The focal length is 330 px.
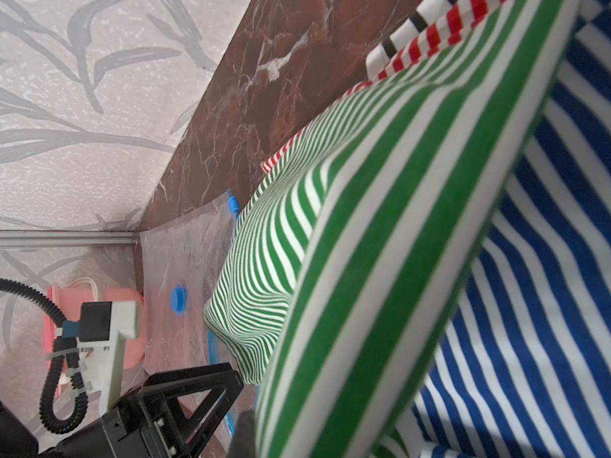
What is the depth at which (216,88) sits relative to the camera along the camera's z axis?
0.45m

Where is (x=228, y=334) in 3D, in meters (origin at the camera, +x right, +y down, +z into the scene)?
(-0.059, 0.074, 0.244)

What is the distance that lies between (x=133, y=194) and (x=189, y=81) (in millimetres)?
353

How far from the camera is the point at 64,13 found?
1.189 feet

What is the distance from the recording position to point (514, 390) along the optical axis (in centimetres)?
14.9

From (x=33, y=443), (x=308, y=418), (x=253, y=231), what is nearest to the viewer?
(x=308, y=418)

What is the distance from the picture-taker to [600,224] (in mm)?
122

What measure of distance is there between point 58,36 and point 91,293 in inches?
18.66

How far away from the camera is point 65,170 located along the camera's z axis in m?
0.59

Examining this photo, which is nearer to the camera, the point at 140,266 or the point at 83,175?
the point at 83,175

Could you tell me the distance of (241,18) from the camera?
425 millimetres

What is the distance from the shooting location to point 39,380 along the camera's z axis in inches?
26.32

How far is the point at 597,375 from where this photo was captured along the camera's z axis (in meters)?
0.13

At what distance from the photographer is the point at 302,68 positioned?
12.46 inches

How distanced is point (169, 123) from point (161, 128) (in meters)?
0.02

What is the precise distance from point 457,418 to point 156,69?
513 mm

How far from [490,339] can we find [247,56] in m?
0.36

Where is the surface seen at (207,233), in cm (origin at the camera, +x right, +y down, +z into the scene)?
(-14.5, 0.7, 46.9)

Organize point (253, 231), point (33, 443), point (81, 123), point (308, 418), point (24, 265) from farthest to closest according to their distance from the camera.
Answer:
1. point (24, 265)
2. point (81, 123)
3. point (33, 443)
4. point (253, 231)
5. point (308, 418)

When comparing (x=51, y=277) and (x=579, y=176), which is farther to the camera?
(x=51, y=277)

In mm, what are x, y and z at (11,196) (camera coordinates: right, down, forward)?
(-605, -62, 612)

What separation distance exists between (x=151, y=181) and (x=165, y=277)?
223 mm

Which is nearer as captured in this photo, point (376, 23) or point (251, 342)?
point (251, 342)
